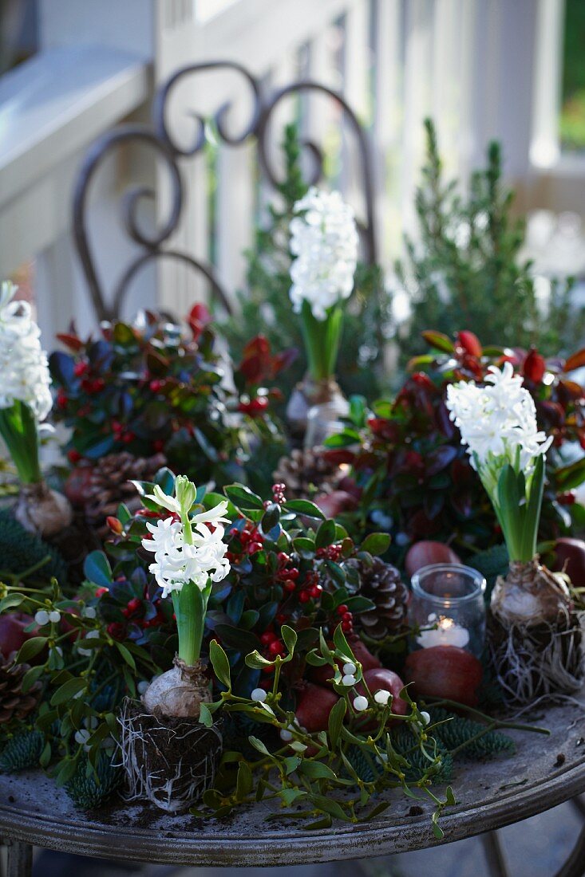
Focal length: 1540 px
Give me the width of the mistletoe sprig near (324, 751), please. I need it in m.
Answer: ~0.16 metres
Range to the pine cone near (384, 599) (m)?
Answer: ~1.31 metres
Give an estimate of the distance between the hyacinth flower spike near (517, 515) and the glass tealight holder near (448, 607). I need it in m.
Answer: ~0.10 metres
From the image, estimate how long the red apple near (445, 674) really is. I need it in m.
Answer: ~0.07 metres
